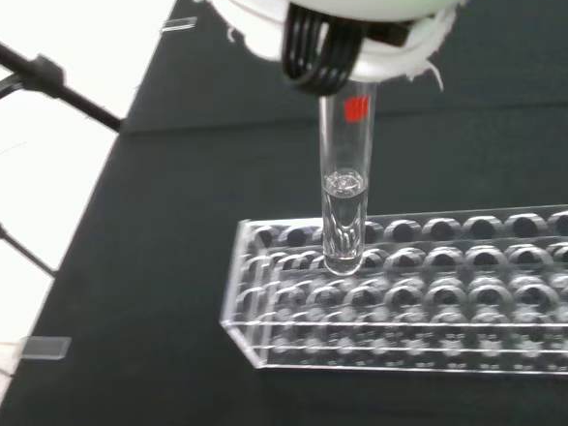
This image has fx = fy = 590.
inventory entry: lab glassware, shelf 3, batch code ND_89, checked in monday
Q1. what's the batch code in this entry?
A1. the batch code is ND_89.

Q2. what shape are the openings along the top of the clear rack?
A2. they're round.

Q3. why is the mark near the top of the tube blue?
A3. it's not blue, it's red.

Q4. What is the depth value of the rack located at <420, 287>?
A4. 422 mm

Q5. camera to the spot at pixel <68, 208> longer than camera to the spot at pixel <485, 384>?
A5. Yep

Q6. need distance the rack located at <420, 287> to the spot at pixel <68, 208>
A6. 1320 mm

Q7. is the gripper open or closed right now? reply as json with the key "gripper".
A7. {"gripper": "closed"}

